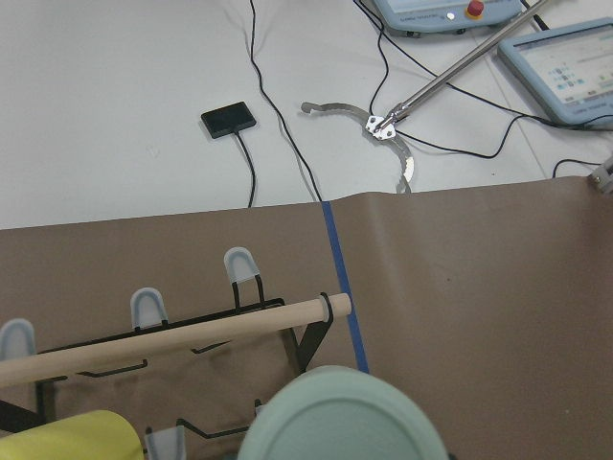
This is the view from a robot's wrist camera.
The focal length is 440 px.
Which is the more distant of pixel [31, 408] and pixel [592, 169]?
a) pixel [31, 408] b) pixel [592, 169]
b)
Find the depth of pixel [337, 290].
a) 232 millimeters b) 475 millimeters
b)
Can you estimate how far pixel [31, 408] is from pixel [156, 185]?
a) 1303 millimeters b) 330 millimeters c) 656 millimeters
b)
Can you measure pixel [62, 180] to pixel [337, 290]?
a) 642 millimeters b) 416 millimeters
b)
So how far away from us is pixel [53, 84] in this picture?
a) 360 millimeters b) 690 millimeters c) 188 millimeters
b)
